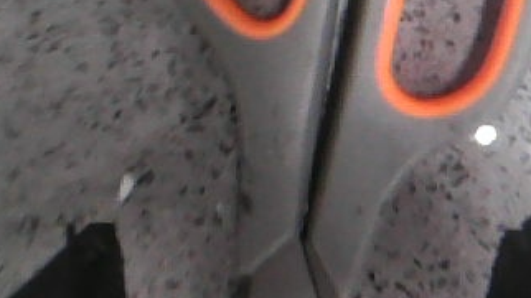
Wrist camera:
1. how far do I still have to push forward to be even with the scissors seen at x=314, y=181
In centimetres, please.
3.9
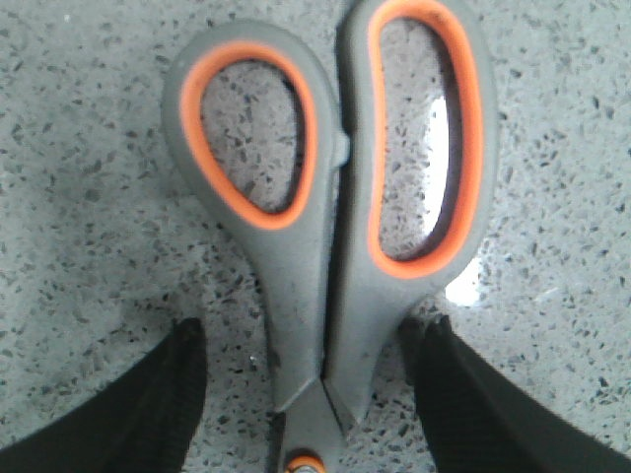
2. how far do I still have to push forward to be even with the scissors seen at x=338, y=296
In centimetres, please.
0.6
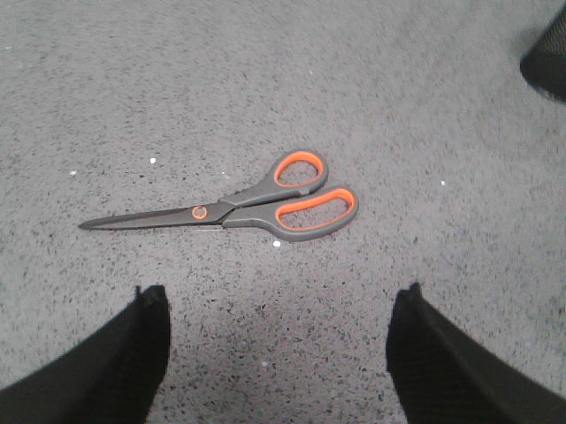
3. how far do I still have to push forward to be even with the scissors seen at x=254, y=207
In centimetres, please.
19.8
